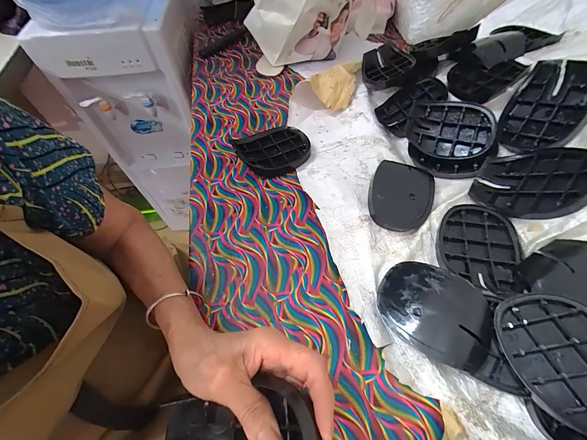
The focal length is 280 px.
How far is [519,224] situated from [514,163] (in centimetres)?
8.5

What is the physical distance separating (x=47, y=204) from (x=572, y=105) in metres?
0.603

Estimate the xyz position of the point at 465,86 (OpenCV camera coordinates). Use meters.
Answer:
(0.292, -0.228, 0.474)

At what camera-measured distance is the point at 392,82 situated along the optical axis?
0.519 meters

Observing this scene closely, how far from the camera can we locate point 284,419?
19.5cm

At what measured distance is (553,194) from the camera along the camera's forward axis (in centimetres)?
32.4

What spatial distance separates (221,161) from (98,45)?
1.295ft

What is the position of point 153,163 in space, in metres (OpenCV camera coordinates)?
(-0.443, -0.179, 0.884)

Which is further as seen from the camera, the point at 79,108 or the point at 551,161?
the point at 79,108

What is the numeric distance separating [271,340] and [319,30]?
1.993ft

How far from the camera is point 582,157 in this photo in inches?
12.45

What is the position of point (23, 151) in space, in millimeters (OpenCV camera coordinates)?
(-218, -55, 226)

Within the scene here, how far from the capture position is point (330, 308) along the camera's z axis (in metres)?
0.337

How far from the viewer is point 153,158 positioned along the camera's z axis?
0.876 m

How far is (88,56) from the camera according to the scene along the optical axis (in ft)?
1.922

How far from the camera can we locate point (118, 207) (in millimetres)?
338

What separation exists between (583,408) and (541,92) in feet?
1.263

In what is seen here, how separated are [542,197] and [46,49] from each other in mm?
898

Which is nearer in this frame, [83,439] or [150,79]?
[83,439]

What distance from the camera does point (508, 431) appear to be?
26.6cm

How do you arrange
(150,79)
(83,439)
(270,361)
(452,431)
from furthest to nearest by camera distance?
(150,79) > (83,439) > (452,431) > (270,361)

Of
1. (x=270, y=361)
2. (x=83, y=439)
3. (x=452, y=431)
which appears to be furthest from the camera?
(x=83, y=439)

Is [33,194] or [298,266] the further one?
[298,266]
